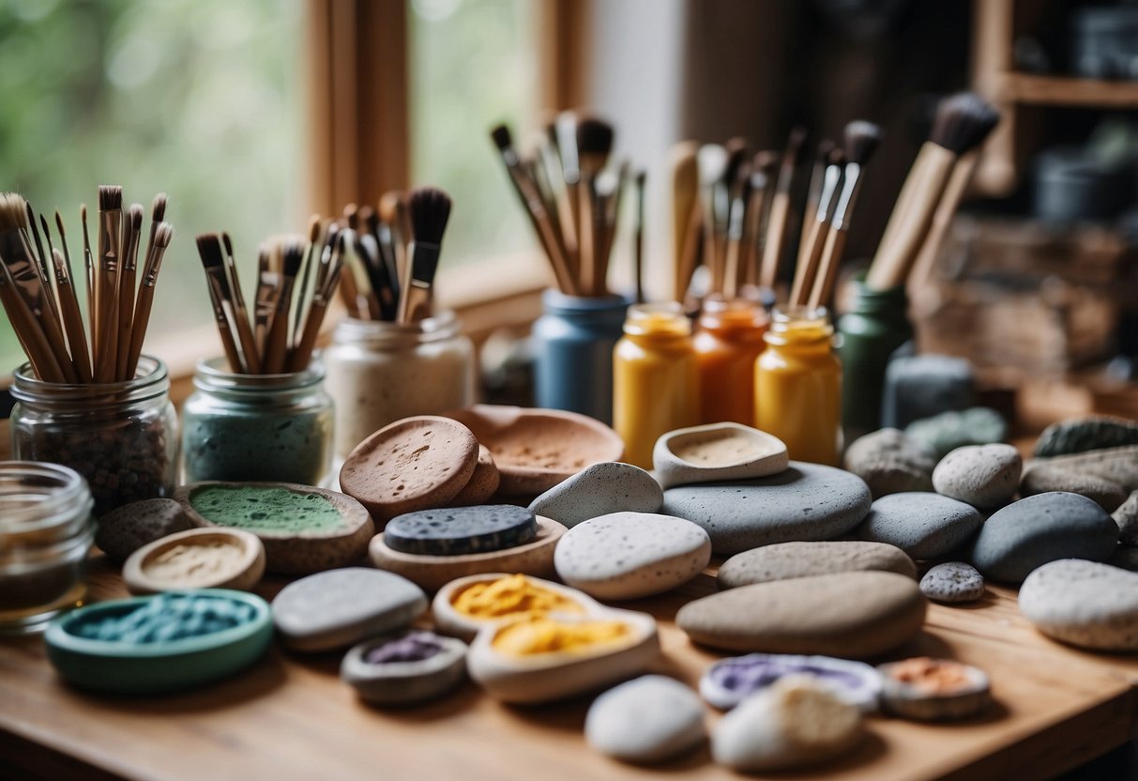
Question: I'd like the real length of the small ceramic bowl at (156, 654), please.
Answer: 9.5 cm.

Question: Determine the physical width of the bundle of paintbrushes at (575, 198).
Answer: 7.2 cm.

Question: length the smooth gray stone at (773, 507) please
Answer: 10.6 cm.

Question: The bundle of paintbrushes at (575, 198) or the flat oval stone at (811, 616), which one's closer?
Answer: The flat oval stone.

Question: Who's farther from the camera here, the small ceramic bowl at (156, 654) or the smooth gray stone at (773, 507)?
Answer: The smooth gray stone.

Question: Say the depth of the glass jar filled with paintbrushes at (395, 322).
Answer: 108.8 cm.

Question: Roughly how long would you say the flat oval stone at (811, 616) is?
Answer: 11.2 cm.

